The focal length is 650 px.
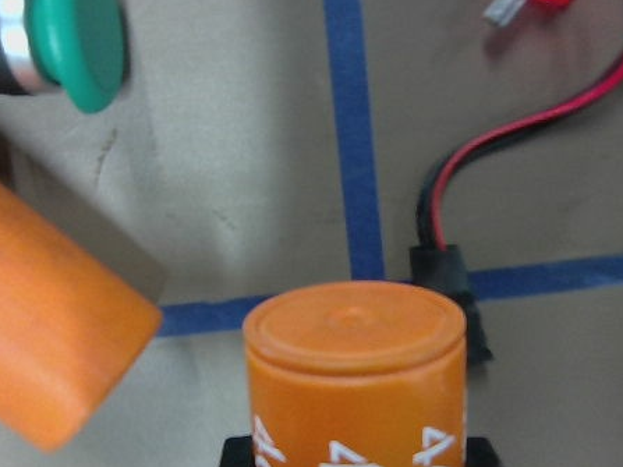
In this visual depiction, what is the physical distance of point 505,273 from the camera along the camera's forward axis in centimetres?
19.7

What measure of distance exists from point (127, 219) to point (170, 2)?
0.06 metres

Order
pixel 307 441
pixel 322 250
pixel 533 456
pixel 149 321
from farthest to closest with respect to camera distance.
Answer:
pixel 533 456 > pixel 322 250 > pixel 149 321 > pixel 307 441

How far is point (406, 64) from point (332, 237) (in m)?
0.05

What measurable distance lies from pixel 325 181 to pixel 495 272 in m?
0.06

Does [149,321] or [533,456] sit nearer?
[149,321]

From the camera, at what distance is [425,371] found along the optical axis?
113mm

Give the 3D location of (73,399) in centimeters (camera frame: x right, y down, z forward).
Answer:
(-5.7, 4.0, 15.5)

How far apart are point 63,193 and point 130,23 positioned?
51 mm

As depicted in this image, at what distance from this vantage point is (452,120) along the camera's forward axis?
18.5 centimetres

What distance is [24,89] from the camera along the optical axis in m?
0.16

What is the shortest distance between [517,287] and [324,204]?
0.07 m

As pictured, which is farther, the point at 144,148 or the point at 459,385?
the point at 144,148

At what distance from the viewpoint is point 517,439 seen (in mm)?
211

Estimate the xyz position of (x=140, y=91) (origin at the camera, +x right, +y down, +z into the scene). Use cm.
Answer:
(-4.7, -3.9, 17.9)

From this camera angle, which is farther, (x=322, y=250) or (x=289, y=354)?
(x=322, y=250)

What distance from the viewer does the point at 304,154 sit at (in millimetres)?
185

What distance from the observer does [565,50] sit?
7.19 inches

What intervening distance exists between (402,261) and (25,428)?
111 millimetres

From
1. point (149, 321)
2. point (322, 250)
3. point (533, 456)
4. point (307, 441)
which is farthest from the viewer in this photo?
point (533, 456)

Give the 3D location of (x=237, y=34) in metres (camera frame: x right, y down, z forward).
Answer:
(-0.020, -0.054, 0.177)

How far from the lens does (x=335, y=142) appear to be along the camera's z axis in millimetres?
185

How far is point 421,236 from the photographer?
191 mm
